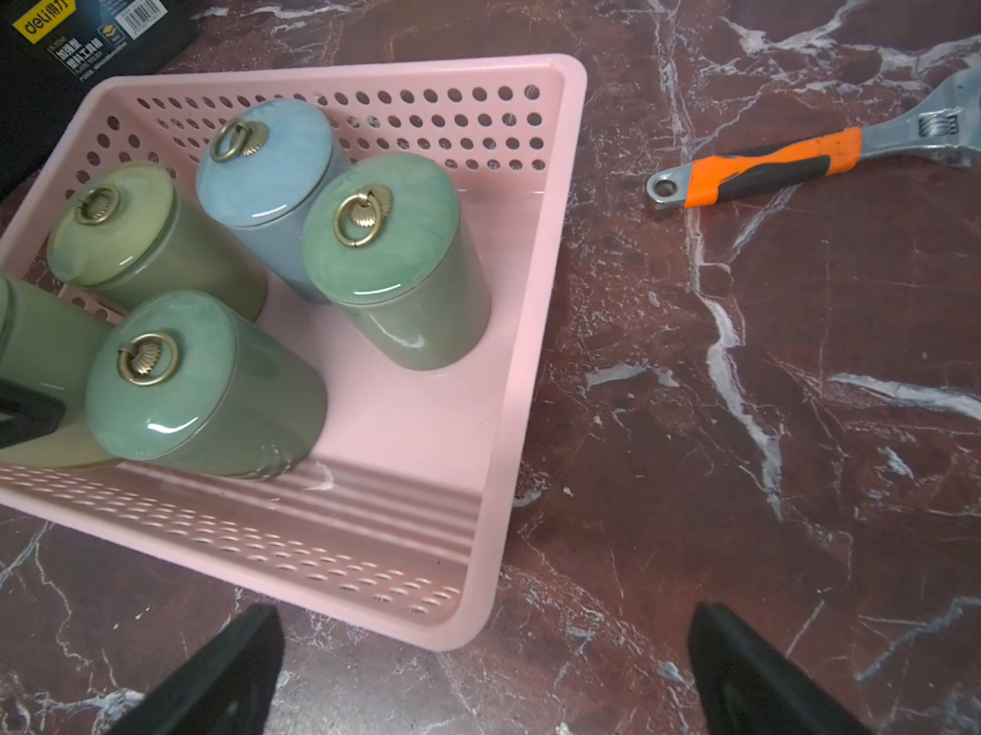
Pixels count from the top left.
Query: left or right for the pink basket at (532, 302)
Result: Going by the photo, right.
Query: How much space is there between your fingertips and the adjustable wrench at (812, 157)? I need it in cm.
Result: Looks like 29.8 centimeters.
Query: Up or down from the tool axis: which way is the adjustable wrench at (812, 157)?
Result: The gripper should go up.
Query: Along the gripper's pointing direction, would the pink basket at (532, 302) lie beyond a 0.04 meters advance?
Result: yes
